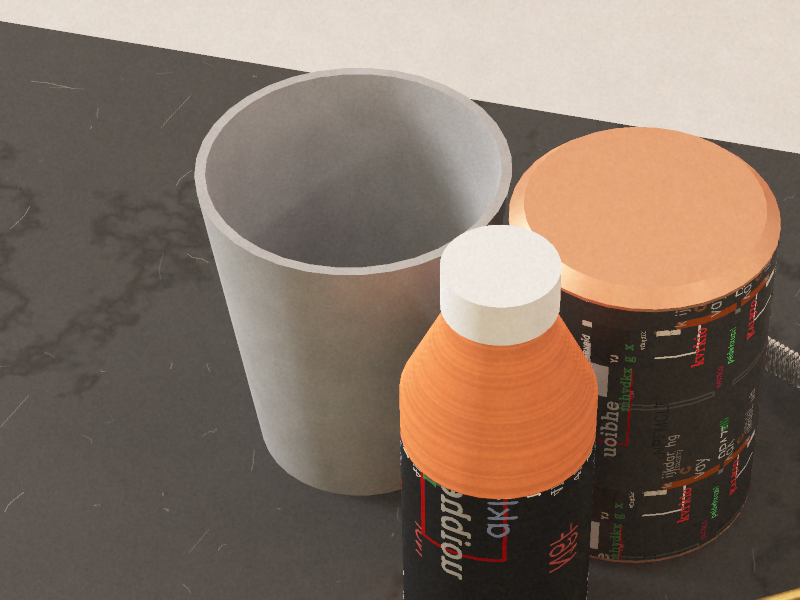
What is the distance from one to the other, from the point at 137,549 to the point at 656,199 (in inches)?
7.38

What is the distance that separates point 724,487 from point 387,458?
0.326 ft

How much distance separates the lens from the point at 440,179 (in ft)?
2.455

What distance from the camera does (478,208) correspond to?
73.6 centimetres

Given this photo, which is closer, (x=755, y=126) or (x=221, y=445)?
(x=221, y=445)

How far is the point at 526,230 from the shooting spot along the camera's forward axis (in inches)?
24.78

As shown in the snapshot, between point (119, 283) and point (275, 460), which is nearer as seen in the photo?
point (275, 460)

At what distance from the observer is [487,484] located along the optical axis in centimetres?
63.8

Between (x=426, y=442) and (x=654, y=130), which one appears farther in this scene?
(x=654, y=130)

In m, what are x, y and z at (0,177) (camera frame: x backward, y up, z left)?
(-0.865, 0.042, 0.137)

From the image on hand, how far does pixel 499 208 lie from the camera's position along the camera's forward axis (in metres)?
0.694

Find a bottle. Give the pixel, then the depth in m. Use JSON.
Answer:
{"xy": [497, 431], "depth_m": 0.629}

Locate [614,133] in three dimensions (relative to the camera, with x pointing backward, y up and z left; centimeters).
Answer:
(-70.6, 4.7, -6.0)

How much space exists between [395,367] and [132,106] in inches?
8.76

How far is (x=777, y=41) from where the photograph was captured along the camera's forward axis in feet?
6.865

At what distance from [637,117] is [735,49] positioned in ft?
0.403

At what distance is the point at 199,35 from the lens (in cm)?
211.0

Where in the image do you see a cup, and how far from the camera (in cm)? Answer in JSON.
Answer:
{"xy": [342, 206], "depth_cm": 76.5}

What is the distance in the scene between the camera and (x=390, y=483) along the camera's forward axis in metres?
0.754
